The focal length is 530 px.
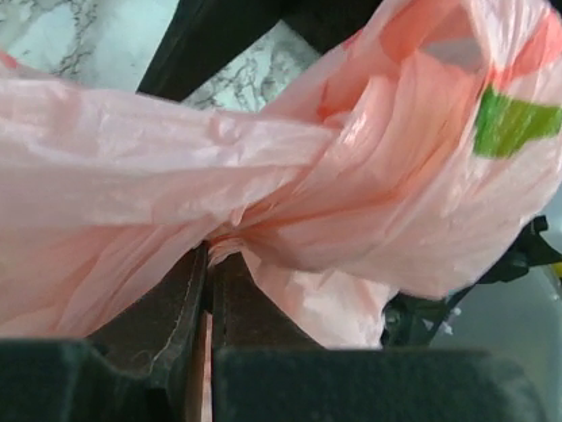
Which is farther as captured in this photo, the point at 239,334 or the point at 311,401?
the point at 239,334

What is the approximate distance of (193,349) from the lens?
84 mm

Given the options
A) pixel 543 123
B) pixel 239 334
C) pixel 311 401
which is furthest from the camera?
pixel 543 123

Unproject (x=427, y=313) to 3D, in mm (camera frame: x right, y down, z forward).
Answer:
(151, 105, 568)

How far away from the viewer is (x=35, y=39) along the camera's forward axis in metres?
0.29

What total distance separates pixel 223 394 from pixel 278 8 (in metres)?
0.21

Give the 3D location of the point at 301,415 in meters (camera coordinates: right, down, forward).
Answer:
(0.001, 0.012, 0.031)

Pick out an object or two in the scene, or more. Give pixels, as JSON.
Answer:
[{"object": "twist", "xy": [266, 196]}, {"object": "bag", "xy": [72, 168]}]

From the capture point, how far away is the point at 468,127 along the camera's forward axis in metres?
0.12

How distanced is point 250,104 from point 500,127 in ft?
1.07

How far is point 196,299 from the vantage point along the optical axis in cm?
10.1

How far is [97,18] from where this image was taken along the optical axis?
1.057 ft

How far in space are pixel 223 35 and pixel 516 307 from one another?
2.377 ft

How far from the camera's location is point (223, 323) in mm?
88

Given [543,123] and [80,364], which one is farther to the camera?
[543,123]

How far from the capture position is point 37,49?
0.28m

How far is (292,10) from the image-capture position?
0.22 metres

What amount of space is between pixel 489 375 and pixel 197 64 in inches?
7.19
